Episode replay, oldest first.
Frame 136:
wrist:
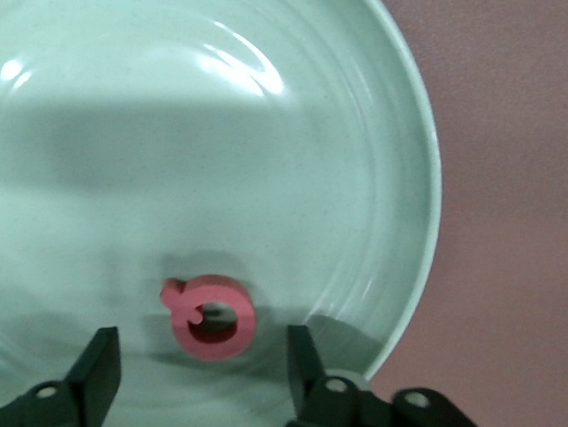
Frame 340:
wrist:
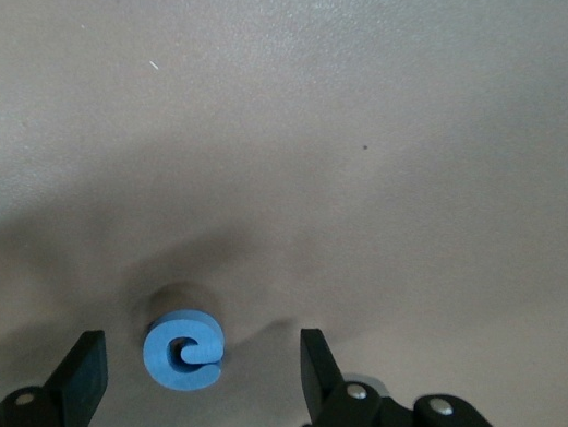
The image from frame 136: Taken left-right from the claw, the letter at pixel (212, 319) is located 0.4 cm right.
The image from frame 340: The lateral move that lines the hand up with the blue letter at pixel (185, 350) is 0.6 cm left.
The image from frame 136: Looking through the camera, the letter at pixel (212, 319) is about 16.1 cm away.
